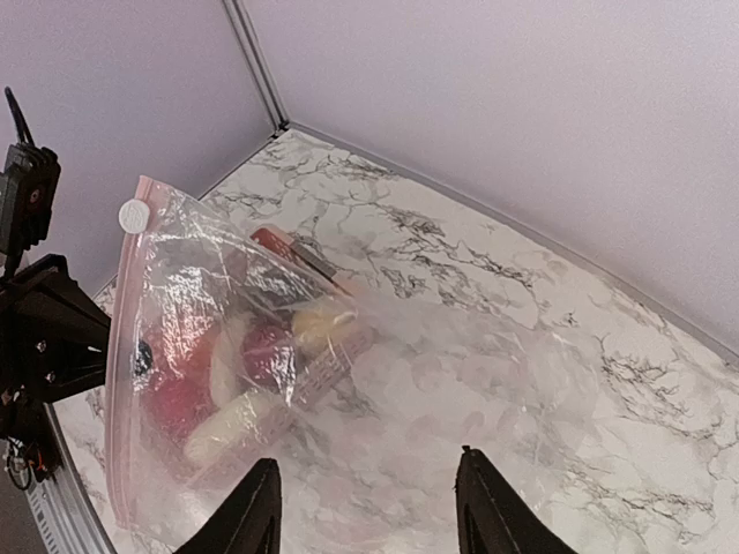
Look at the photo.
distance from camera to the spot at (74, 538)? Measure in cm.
38.1 cm
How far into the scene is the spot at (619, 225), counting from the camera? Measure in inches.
16.3 in
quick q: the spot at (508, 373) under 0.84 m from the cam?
Yes
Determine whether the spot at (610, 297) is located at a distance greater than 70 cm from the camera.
No
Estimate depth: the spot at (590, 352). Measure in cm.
40.9 cm
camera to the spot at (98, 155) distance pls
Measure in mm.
593 mm
